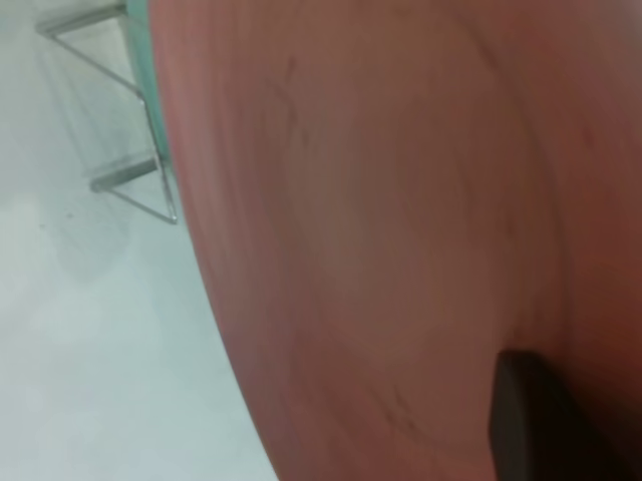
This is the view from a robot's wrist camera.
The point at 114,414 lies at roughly 0.403m from the camera.
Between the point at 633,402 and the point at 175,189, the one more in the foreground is the point at 633,402.
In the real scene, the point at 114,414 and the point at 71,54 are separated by 0.227m, point to point.
